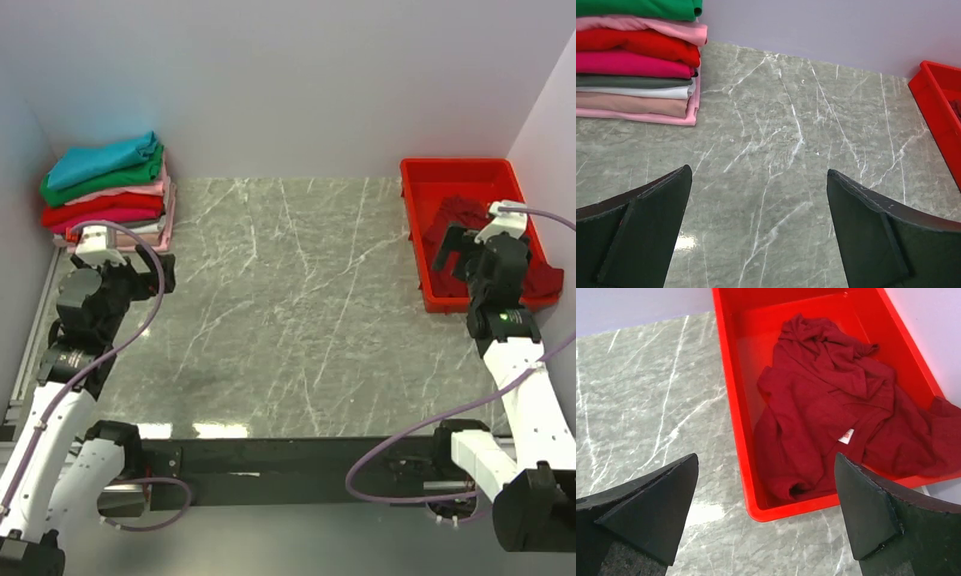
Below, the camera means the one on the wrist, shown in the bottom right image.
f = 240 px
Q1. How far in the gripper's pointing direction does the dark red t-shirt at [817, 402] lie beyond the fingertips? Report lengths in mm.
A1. 204 millimetres.

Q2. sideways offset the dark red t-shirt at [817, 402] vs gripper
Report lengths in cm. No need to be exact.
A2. 8 centimetres right.

